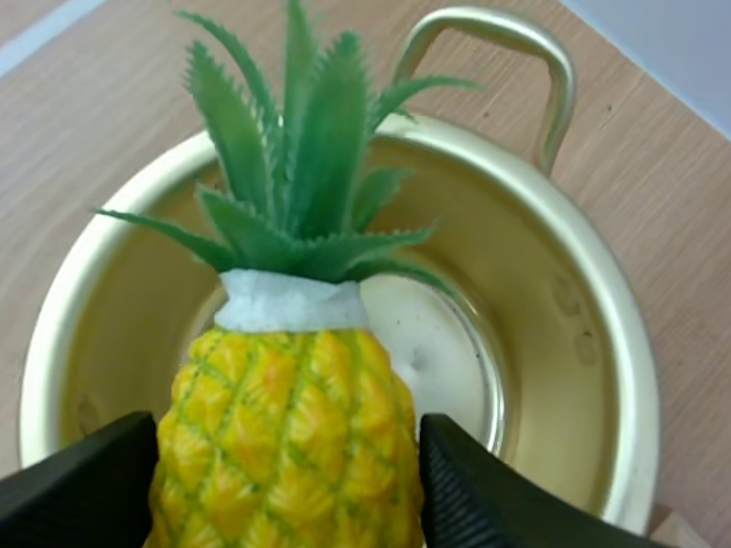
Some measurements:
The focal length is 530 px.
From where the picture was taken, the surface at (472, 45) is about 246 mm away.
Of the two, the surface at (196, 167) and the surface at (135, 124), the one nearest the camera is the surface at (196, 167).
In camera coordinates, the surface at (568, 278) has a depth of 147 mm.
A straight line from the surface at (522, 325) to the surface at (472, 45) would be 139 mm long.
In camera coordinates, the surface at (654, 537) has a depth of 170 mm.
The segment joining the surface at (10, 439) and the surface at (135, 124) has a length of 138 mm.
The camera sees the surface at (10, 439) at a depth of 192 mm.
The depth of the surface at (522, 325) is 180 mm.
